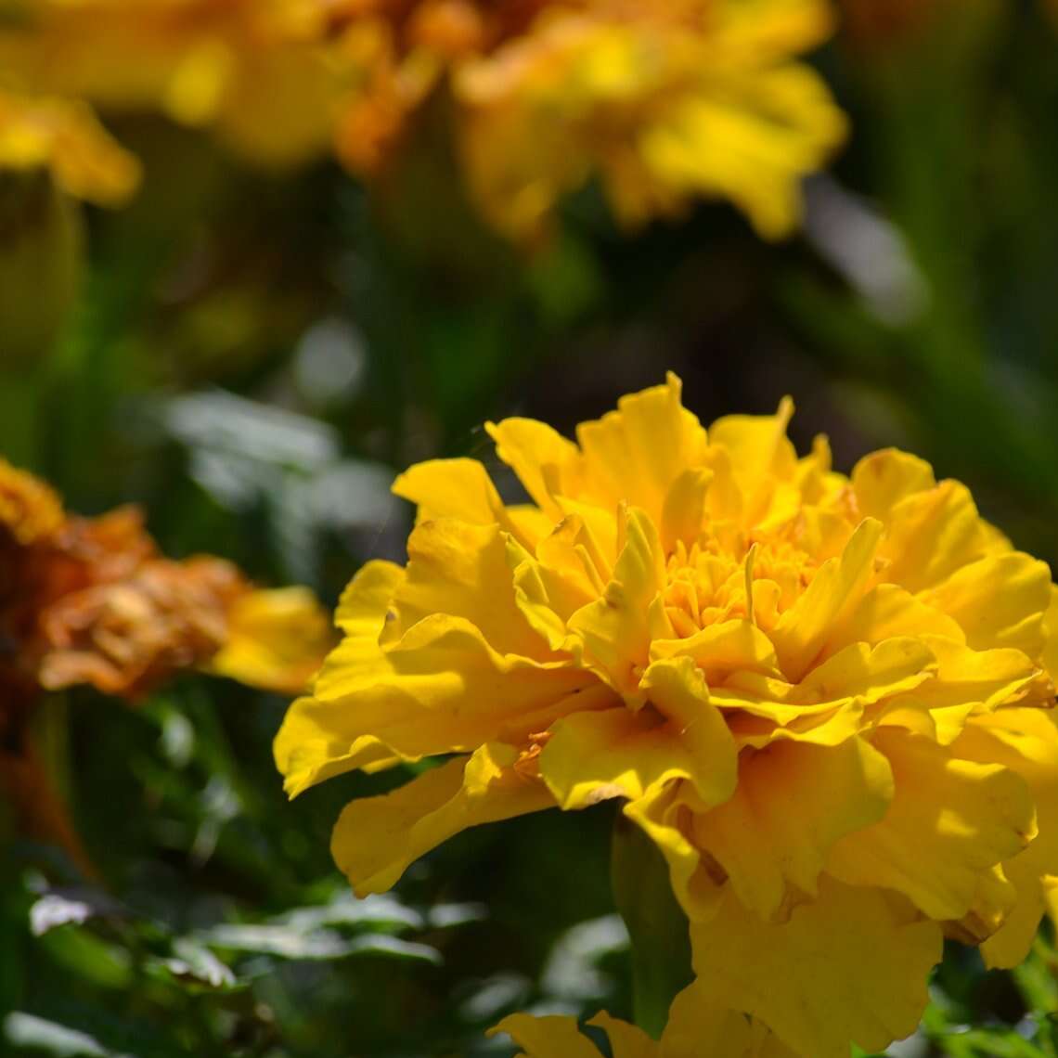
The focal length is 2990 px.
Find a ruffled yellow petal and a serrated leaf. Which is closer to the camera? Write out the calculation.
Ruffled yellow petal: pixel (426, 705), depth ≈ 17.7 cm
Serrated leaf: pixel (313, 944), depth ≈ 19.8 cm
Comparison: 17.7 < 19.8
Closer: ruffled yellow petal
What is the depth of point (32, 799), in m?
0.21
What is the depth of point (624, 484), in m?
0.19
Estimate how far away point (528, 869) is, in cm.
27.3
